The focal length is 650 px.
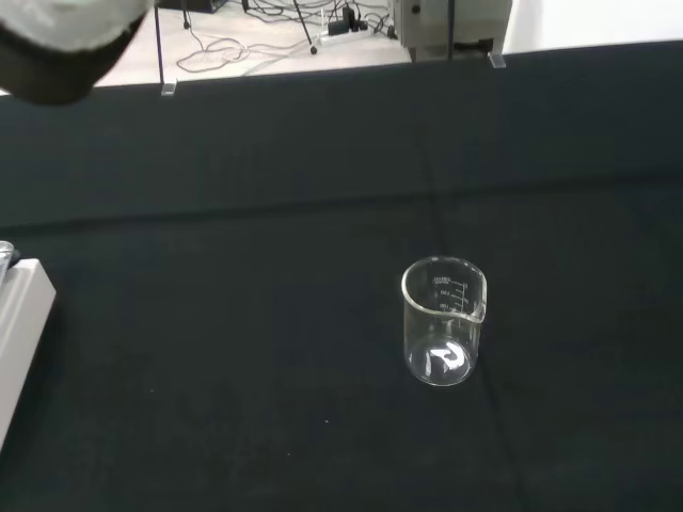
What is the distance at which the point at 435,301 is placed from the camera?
0.57 m

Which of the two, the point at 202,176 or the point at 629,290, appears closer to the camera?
the point at 629,290

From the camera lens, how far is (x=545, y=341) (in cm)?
60.0

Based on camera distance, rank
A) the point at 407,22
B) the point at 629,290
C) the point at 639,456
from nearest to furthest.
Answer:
the point at 639,456 → the point at 629,290 → the point at 407,22

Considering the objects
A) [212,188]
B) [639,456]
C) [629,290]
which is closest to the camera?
[639,456]

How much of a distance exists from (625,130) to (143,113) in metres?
0.65

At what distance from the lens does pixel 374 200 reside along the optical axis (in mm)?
761

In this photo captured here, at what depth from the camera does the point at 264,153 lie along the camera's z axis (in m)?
0.84

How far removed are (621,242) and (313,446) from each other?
15.62 inches

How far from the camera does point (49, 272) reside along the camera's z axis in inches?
27.05

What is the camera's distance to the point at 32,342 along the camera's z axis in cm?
60.4

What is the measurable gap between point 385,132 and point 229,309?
1.162 ft

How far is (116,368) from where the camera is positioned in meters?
0.59

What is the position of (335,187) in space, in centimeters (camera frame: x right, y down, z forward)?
(-1.1, -8.4, 78.0)

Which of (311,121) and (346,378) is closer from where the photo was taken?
(346,378)

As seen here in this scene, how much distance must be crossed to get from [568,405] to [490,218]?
249mm

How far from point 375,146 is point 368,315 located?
29.2 centimetres

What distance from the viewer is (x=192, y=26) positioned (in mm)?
2860

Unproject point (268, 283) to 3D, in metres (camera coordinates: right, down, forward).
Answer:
(-0.078, 0.027, 0.665)

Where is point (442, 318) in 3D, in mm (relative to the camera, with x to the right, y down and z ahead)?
(76, 48, 509)

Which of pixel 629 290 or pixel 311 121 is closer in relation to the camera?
pixel 629 290

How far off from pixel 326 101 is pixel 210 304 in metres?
0.40

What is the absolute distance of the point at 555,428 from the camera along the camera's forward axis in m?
0.53
